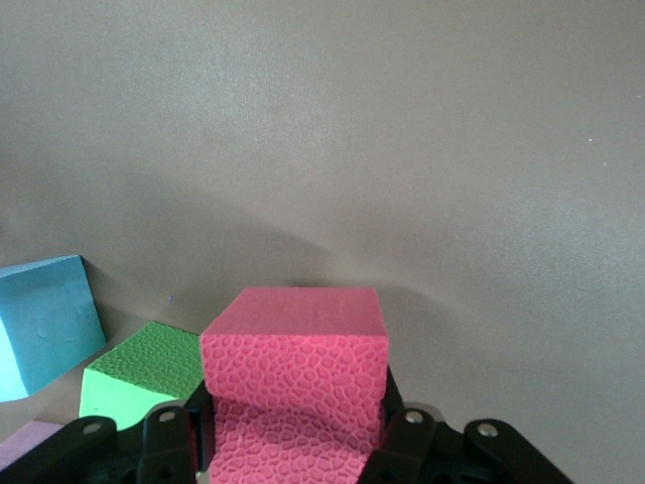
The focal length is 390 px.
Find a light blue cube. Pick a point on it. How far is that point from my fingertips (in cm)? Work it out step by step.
Where the fingertips would meet: at (301, 394), depth: about 16.4 cm
Light blue cube: at (46, 322), depth: about 20.6 cm
Ahead = object depth - fingertip depth = 20.6 - 16.4 = 4.2 cm
Right of the fingertips: about -13.8 cm
Down from the fingertips: about -2.2 cm
Total distance = sqrt(ahead^2 + right^2 + down^2) = sqrt(4.2^2 + (-13.8)^2 + (-2.2)^2) = 14.6 cm
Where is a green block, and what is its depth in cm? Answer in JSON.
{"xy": [141, 373], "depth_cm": 19.2}
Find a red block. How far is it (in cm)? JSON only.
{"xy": [294, 344], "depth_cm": 12.5}
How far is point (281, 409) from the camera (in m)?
0.129
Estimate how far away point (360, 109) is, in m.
0.201
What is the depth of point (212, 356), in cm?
12.6
